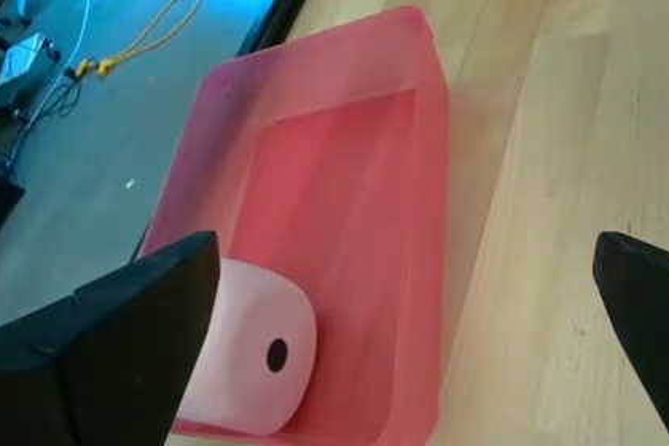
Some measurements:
Could you tell me the side and height adjustment to line the gripper up with the pink die seen at column 246, row 351 in m? Roughly is fine. Format: JSON Count right and up as positive. Answer: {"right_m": -0.06, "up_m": -0.12}
Determine the axial distance between the fingertips and the pink die seen at column 246, row 351. (in m) Roughly is fine. Format: JSON Answer: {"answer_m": 0.11}
